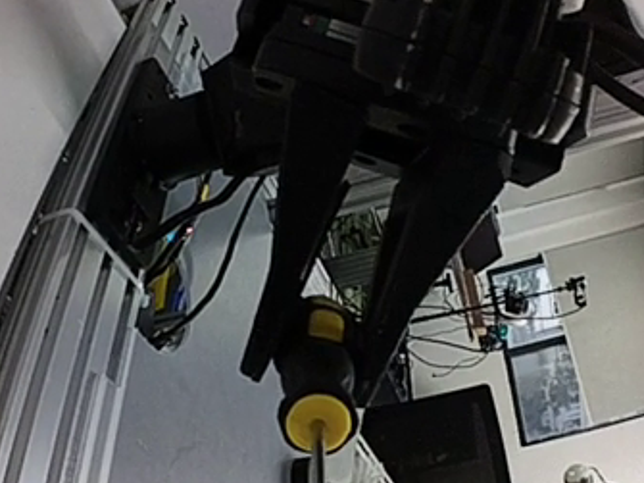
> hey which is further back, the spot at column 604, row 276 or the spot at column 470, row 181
The spot at column 604, row 276
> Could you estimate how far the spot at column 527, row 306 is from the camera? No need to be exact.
2.9 metres
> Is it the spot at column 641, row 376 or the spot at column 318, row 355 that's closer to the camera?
The spot at column 318, row 355
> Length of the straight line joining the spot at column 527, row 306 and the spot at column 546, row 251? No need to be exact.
3.6 metres
